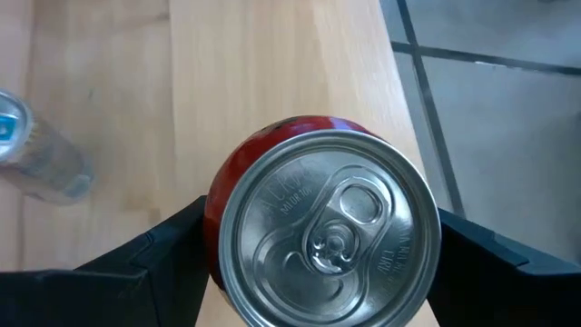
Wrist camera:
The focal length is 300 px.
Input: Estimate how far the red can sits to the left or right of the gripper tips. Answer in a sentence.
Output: The off-center distance of the red can from the gripper centerline is 4 mm to the left.
